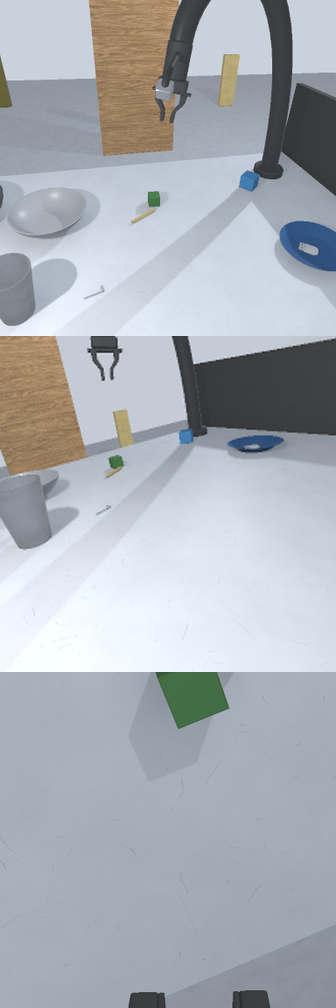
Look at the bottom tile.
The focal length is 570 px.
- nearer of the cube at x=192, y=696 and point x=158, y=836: The cube at x=192, y=696
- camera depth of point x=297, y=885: 40.2 cm
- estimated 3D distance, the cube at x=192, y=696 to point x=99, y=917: 17.6 cm
